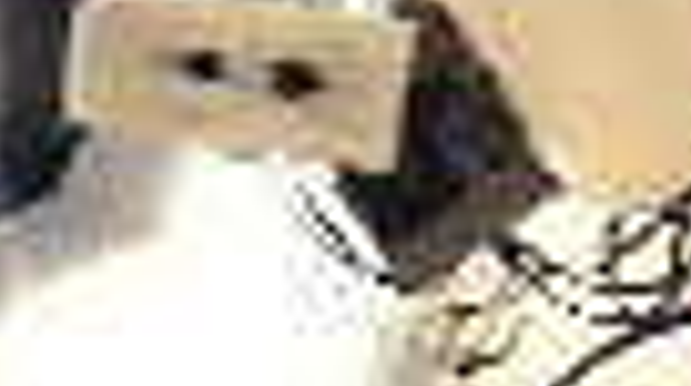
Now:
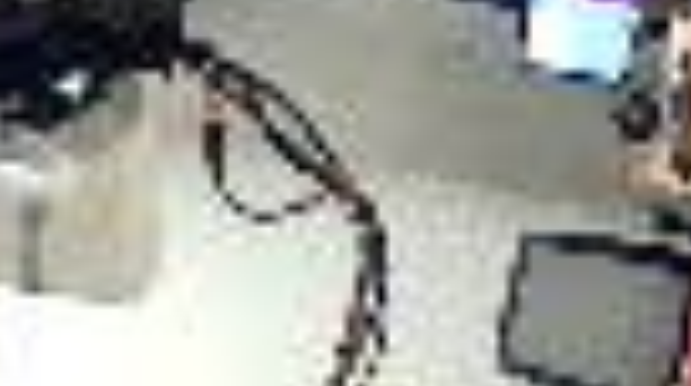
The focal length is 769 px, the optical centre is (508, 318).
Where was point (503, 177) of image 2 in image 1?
out of view
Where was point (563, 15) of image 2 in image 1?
out of view
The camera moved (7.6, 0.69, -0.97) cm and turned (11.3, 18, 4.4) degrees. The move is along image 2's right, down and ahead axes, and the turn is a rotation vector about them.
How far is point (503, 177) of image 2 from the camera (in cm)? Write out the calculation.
In image 1: out of view, so can't triangulate
Depth ~ 257.9 cm
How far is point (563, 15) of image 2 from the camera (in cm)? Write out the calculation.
In image 1: out of view, so can't triangulate
Depth ~ 211.5 cm
